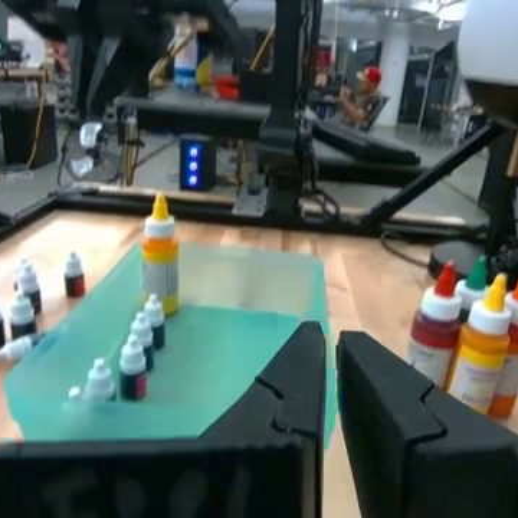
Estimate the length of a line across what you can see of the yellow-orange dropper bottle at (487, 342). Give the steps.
Actual span ~ 3.6 cm
Endpoints: (461, 335), (507, 348)
Apparent span = sqrt((507 - 461)**2 + (348 - 335)**2) = 48 px
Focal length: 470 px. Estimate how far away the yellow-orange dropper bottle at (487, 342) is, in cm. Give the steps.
Depth = focal length * actual span / apparent span = 470 * 3.6 / 48 = 35.2 cm
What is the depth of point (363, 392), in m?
0.079
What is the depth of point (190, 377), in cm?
41.8
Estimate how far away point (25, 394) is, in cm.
28.8
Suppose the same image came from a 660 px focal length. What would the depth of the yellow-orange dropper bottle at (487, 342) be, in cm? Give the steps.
Depth = focal length * actual span / apparent span = 660 * 3.6 / 48 = 49.5 cm
